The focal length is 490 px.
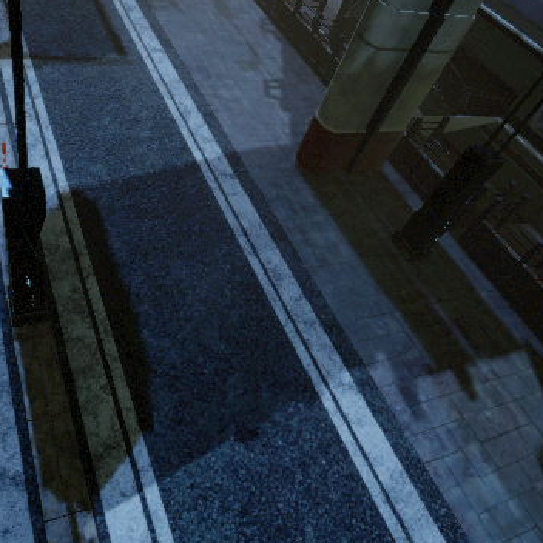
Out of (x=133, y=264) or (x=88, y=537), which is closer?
(x=88, y=537)

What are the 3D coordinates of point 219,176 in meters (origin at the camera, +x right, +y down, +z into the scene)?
(-1.14, -1.99, 10.37)

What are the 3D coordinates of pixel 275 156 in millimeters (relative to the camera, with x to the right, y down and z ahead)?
(13, -2623, 11483)

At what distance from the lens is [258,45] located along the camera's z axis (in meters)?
14.9

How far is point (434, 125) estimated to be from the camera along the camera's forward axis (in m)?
13.4

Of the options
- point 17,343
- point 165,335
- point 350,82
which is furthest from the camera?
point 350,82

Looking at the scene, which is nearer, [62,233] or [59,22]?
[62,233]

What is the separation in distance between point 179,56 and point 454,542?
39.9 ft

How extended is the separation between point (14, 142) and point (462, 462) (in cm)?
956

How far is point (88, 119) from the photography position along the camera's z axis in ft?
33.3

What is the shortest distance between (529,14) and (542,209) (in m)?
5.65

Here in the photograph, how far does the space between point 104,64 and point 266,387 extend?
29.5 feet

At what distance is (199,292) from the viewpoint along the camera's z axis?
27.0ft

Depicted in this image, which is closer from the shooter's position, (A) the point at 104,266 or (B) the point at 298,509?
(B) the point at 298,509

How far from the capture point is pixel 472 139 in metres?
12.6

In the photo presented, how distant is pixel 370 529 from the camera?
6.73m

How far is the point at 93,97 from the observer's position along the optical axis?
10.7m

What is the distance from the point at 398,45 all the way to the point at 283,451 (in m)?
7.35

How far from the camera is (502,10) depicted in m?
11.7

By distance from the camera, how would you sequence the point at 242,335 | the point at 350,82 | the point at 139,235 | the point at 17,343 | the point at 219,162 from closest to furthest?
1. the point at 17,343
2. the point at 242,335
3. the point at 139,235
4. the point at 350,82
5. the point at 219,162

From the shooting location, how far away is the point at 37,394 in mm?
6170

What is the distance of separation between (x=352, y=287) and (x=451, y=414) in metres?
2.66

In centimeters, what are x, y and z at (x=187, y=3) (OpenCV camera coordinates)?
(-269, -833, 1525)
